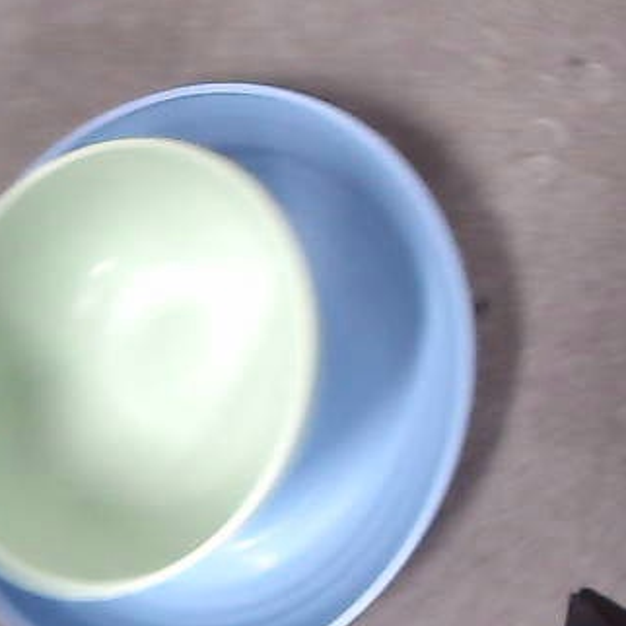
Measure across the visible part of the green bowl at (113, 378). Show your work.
True span ≈ 13.8 cm
Opposite edges: (114, 140), (114, 593)
Apparent span = 593 - 140 = 453 px
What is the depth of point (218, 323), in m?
0.306
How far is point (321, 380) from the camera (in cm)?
29.6
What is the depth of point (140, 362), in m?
0.319
